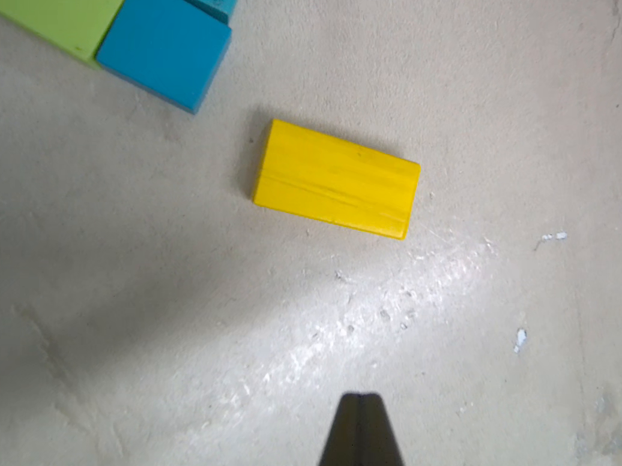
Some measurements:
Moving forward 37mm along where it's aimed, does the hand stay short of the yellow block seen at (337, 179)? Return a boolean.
true
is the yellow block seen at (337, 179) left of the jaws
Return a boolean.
true
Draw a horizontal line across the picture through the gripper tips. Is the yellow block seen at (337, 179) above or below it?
above
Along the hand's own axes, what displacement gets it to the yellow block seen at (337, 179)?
11mm left, then 25mm up, then 68mm forward
